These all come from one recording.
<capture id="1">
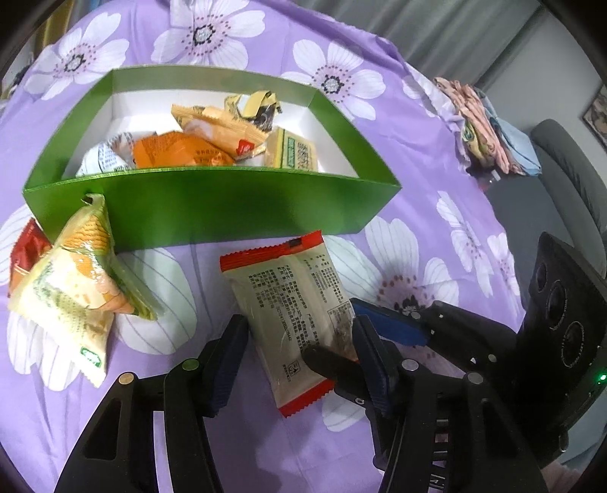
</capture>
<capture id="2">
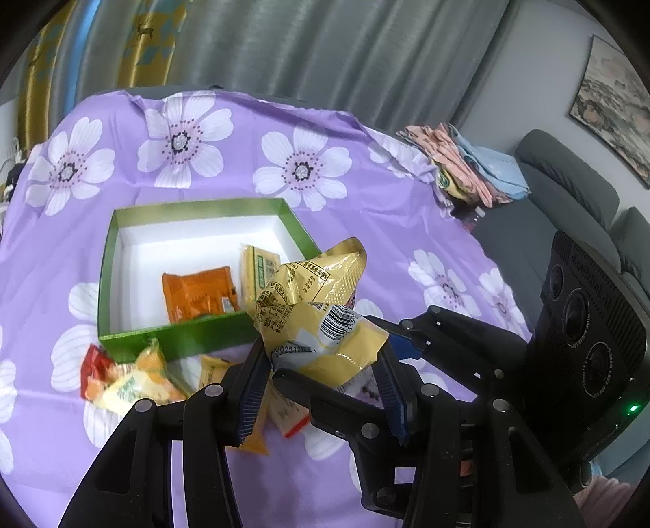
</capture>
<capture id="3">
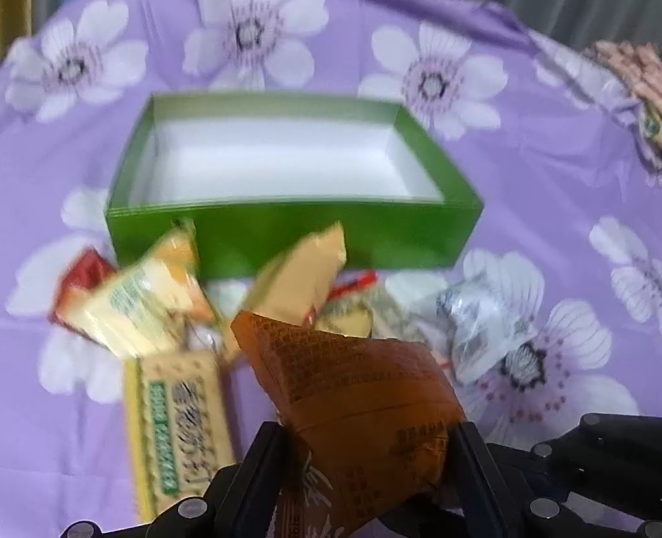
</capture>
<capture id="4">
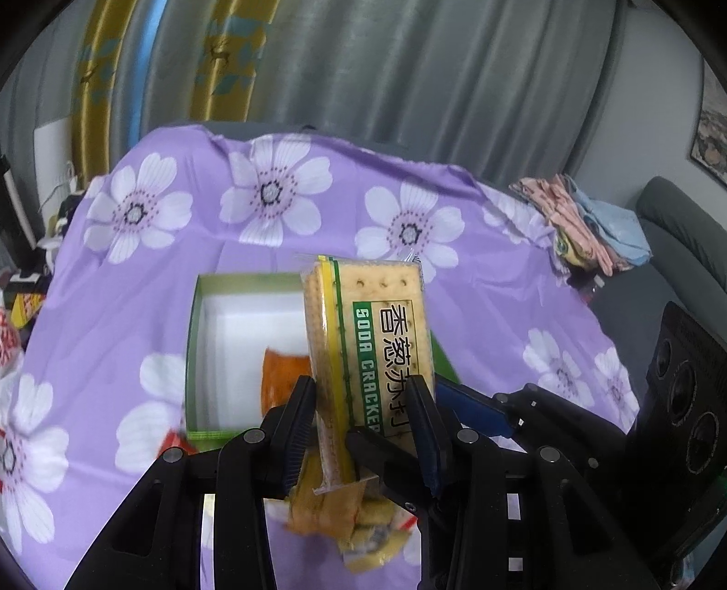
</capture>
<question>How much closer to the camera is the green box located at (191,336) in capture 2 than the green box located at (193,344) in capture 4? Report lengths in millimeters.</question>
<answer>35</answer>
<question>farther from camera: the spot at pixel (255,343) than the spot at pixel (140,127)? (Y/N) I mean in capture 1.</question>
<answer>N</answer>
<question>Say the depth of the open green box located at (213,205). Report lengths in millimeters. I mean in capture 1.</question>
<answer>125</answer>
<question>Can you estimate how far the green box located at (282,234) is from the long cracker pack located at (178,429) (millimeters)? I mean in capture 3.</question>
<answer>140</answer>
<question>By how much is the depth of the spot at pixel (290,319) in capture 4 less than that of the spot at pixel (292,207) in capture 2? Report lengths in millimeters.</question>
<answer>132</answer>
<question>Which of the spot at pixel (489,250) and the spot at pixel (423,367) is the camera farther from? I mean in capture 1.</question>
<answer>spot at pixel (489,250)</answer>
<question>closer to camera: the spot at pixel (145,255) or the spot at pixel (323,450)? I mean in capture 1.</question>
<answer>spot at pixel (323,450)</answer>
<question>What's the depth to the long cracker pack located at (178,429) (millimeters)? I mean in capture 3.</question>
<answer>179</answer>
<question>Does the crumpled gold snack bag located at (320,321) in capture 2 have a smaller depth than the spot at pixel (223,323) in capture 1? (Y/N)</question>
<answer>Y</answer>
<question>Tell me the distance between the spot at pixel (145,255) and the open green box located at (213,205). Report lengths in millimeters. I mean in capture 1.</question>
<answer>63</answer>
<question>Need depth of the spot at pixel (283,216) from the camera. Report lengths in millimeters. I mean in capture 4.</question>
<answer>515</answer>
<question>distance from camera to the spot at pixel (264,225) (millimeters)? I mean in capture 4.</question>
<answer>513</answer>
